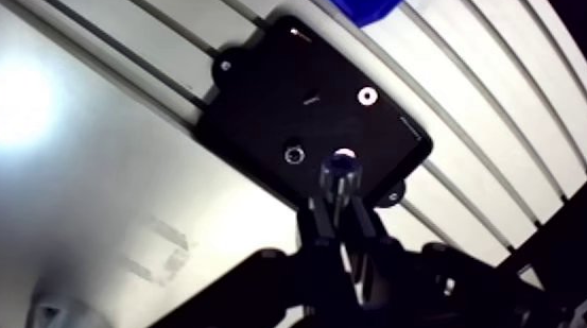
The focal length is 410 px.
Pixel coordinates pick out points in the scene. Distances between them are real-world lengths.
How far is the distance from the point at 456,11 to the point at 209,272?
1.318 ft

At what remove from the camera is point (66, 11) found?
1.123 feet

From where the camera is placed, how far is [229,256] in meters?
0.466

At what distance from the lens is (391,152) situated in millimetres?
415

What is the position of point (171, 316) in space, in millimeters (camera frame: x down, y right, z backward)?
(40, -32, -98)

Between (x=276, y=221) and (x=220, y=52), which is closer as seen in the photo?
(x=220, y=52)

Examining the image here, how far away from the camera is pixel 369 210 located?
16.8 centimetres

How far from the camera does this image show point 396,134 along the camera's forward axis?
1.330 feet

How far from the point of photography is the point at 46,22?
13.53 inches

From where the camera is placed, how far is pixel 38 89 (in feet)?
1.195

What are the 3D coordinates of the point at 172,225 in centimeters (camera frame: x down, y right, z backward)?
(7.0, -13.7, -44.4)

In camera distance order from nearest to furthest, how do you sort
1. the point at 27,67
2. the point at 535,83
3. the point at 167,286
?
1. the point at 27,67
2. the point at 535,83
3. the point at 167,286

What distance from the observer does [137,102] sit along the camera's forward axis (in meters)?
0.376

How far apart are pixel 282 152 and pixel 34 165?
0.289 m

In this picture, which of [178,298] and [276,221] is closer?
[276,221]

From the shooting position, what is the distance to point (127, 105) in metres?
0.378

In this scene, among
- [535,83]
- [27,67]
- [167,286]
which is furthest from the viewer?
[167,286]

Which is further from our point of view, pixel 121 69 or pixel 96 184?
pixel 96 184

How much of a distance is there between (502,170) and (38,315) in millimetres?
632

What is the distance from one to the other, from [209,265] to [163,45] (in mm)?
261

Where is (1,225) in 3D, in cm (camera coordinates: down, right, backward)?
(8.2, -39.2, -44.2)

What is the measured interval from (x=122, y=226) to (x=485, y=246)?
17.89 inches
